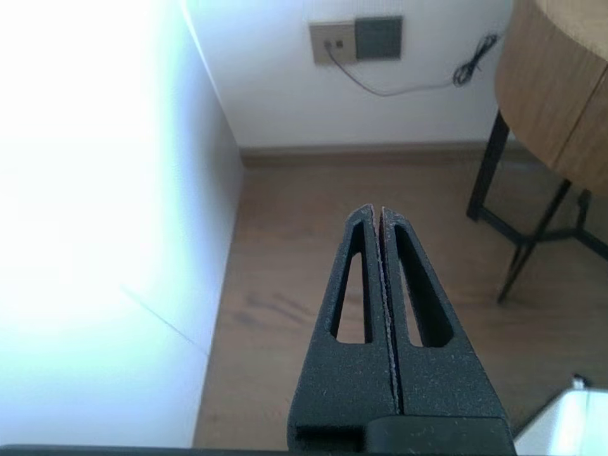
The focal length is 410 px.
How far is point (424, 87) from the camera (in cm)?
87.9
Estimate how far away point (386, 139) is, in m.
1.014
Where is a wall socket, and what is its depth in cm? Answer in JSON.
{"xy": [327, 32], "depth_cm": 74.6}
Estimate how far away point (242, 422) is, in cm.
85.8
